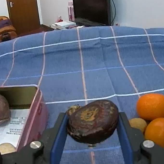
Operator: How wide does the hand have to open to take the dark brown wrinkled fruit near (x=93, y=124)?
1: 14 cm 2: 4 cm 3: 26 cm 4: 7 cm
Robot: 2
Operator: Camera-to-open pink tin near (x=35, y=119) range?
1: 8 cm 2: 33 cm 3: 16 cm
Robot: 3
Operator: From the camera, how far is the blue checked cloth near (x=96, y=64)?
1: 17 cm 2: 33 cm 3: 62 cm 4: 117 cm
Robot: 2
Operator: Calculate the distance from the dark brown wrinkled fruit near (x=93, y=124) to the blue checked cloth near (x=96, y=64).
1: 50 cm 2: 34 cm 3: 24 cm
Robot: 3
